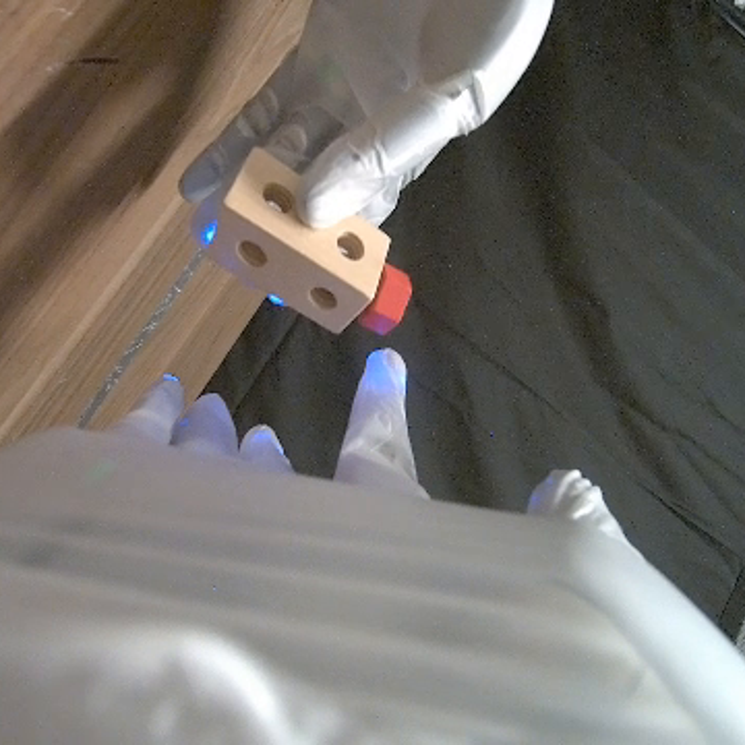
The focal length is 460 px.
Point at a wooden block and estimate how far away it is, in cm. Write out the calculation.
Location: (328, 261)
Opposite edges: (226, 197), (373, 297)
Size in pixels = √((373 − 226)² + (297 − 197)²) = 178 px
Physical size ≈ 6.4 cm
Depth = focal length × physical size / size in pixels = 460 × 6.4 / 178 = 16.5 cm
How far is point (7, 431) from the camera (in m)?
0.284
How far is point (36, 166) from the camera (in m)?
0.197
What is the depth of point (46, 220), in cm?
21.9
